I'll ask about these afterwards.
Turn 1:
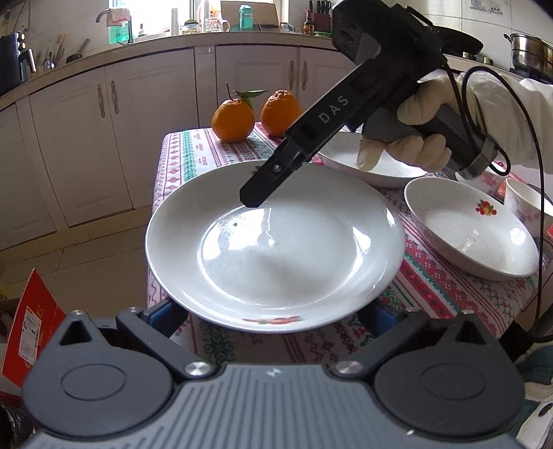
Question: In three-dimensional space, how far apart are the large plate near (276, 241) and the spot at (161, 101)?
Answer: The estimated distance from the spot at (161, 101) to the large plate near (276, 241) is 983 mm.

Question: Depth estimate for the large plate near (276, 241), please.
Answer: From the lens, the large plate near (276, 241) is about 192 mm away.

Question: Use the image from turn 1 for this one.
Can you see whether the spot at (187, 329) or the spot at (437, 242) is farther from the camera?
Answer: Of the pair the spot at (187, 329) and the spot at (437, 242), the one farther out is the spot at (437, 242).

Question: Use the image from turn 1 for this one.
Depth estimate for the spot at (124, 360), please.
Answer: The image puts the spot at (124, 360) at a depth of 56 mm.

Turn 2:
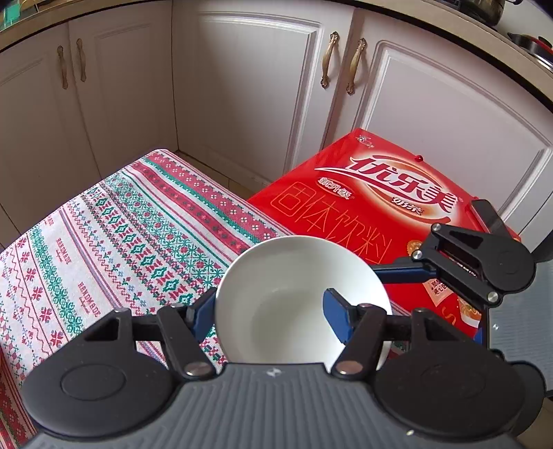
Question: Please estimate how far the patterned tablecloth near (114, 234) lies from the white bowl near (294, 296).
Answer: Straight-line distance, the patterned tablecloth near (114, 234) to the white bowl near (294, 296): 184 mm.

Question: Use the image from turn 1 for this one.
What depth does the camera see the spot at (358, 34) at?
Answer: The spot at (358, 34) has a depth from the camera of 145 mm.

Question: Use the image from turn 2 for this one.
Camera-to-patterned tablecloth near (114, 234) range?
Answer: The z-distance from the camera to the patterned tablecloth near (114, 234) is 221 mm.

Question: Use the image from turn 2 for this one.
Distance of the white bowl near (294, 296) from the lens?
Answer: The scene depth at the white bowl near (294, 296) is 173 mm.

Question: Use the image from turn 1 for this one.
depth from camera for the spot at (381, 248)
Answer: The estimated depth of the spot at (381, 248) from the camera is 159 mm.

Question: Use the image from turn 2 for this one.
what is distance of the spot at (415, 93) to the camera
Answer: The spot at (415, 93) lies at roughly 426 mm from the camera.

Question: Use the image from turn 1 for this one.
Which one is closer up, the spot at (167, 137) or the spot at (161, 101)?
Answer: Out of the spot at (167, 137) and the spot at (161, 101), closest to the camera is the spot at (167, 137).

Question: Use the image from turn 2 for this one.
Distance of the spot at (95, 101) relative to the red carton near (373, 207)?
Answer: The distance separating the red carton near (373, 207) and the spot at (95, 101) is roughly 840 mm.

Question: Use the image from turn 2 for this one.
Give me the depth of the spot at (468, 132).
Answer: The spot at (468, 132) appears at a camera distance of 396 mm.

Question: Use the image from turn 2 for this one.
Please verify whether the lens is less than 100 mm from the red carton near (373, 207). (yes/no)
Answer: no

